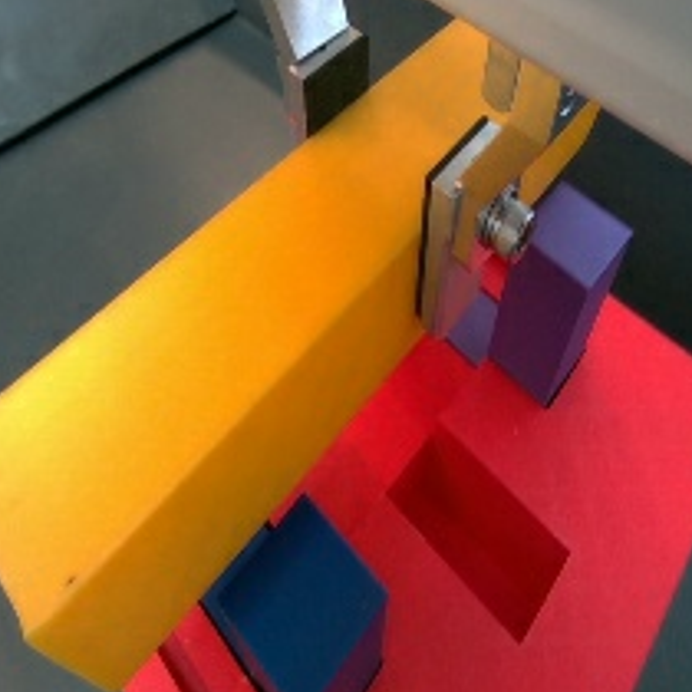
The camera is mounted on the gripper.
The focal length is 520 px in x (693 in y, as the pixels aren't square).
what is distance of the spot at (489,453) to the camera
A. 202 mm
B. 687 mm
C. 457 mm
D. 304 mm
A
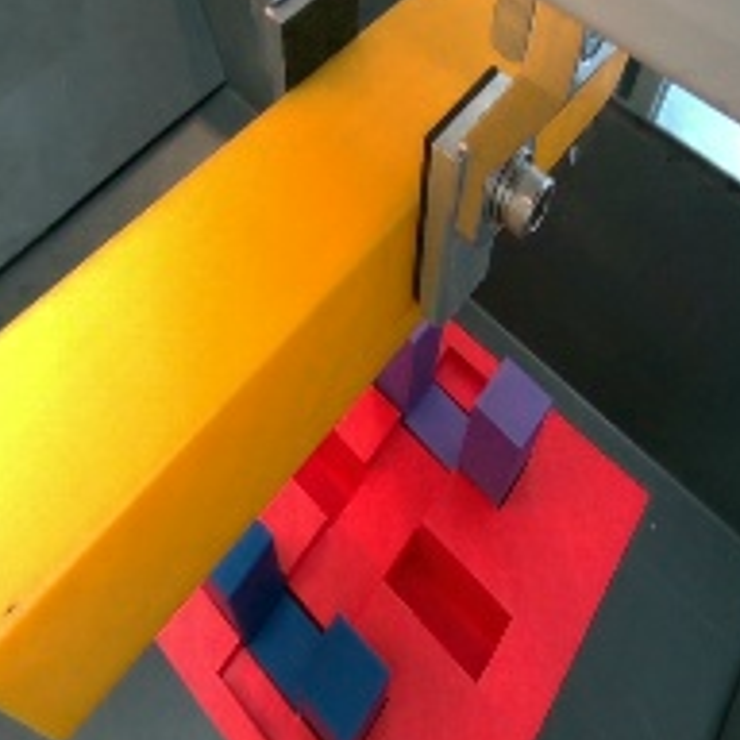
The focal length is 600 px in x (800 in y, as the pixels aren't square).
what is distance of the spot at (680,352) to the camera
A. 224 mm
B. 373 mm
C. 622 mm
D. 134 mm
B
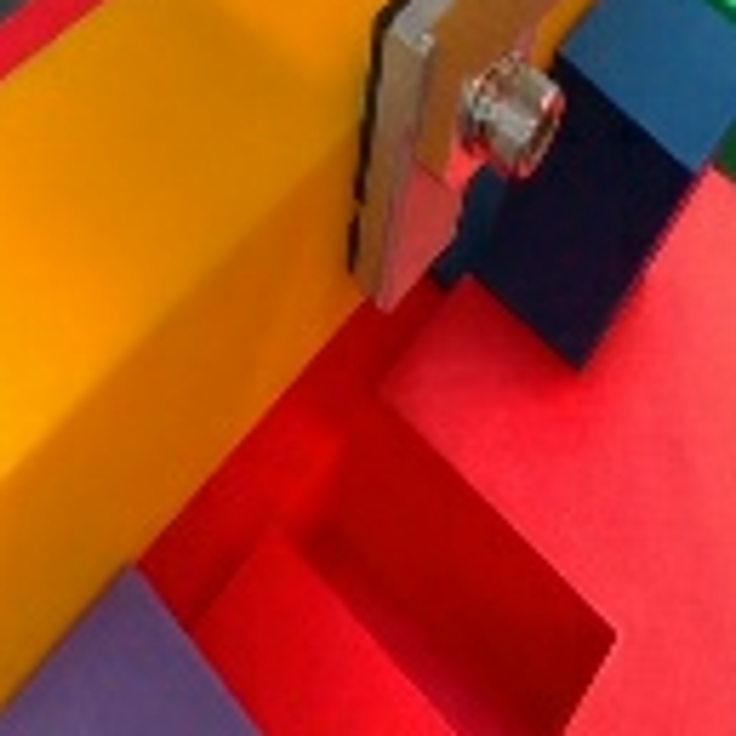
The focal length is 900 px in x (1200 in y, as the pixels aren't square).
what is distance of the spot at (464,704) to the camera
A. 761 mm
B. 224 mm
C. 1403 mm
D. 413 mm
B
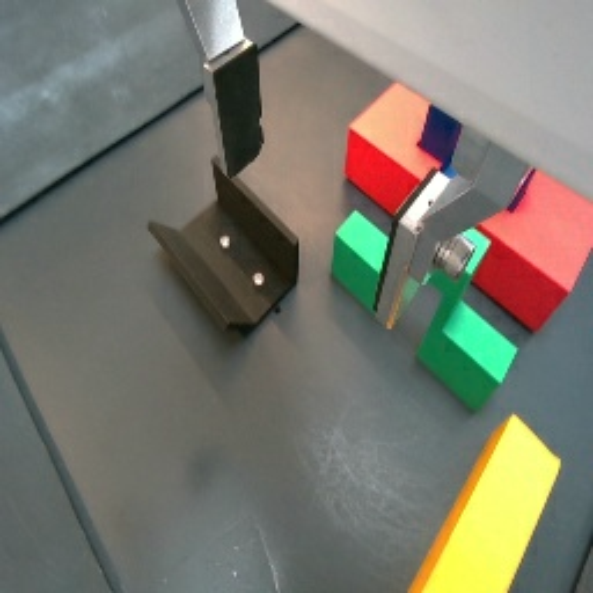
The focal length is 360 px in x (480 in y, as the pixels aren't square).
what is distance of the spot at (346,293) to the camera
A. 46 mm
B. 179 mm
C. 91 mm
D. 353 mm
D
